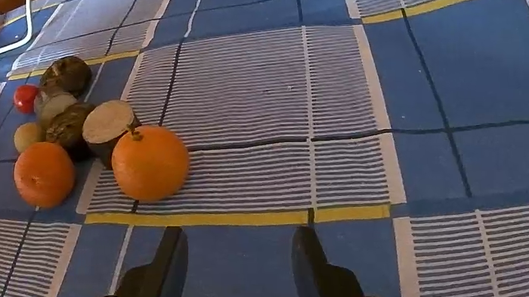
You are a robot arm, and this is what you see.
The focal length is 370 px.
Query: With y measured upward from the image's bottom edge, which of the red fruit seen at 26,92 or the orange seen at 149,159 comes first when sorting by y ascending?
A. the red fruit B. the orange
Result: B
Query: To get the red fruit seen at 26,92 sharp after focusing on the orange seen at 149,159, would the focus have to move closer in?
A. yes B. no
Result: B
Query: If the wrist turned the camera toward the beige ball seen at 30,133, would it be turning right or left?
A. left B. right
Result: A
Query: Suppose a leash fixed at the camera lets a toy go as far as the orange seen at 149,159 at most. Could the toy get to the red fruit seen at 26,92?
A. no B. yes
Result: A
Query: If this photo were turned upside down, which would then appear lower in it: the red fruit seen at 26,92 or the orange seen at 149,159?
A. the orange B. the red fruit
Result: B
Query: To line the orange seen at 149,159 up vertically with the beige ball in the picture, must the orange seen at 149,159 slide to the left?
A. no B. yes
Result: B
